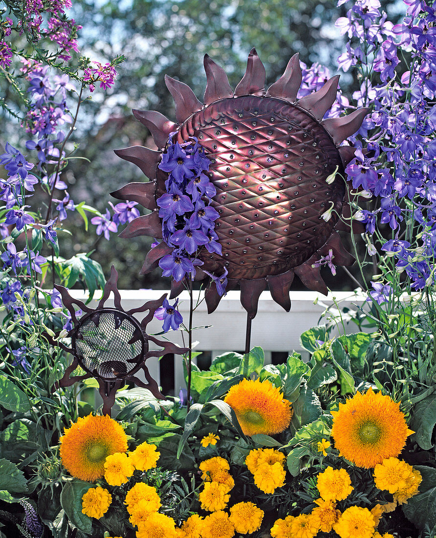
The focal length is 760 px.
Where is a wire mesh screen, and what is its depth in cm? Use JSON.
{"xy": [108, 344], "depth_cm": 114.0}
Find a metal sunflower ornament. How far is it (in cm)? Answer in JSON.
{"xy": [245, 184], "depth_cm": 112.4}
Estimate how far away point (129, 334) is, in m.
1.136
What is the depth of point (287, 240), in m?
1.151
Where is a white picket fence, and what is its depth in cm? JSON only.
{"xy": [233, 324], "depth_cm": 137.3}
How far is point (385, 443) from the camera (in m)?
1.038
